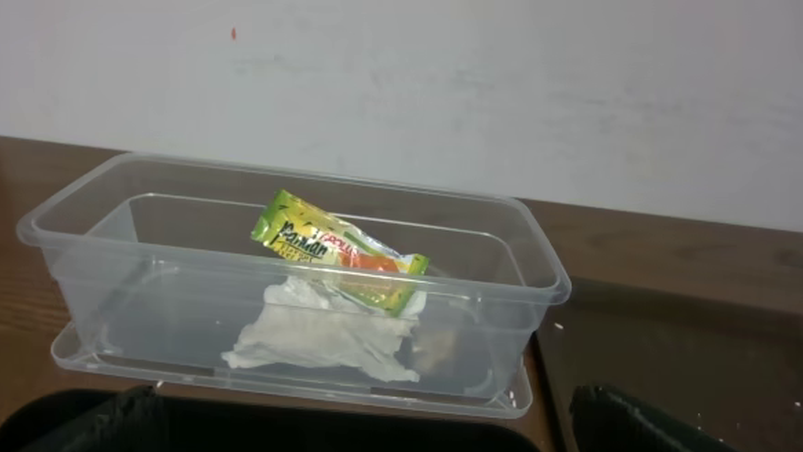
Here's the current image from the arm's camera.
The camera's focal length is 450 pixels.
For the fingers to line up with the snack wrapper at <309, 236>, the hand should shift 44 mm left.
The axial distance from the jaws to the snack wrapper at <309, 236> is 246 mm.
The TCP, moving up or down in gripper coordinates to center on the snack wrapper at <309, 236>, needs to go 72 mm down.
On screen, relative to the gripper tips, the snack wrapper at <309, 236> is higher.
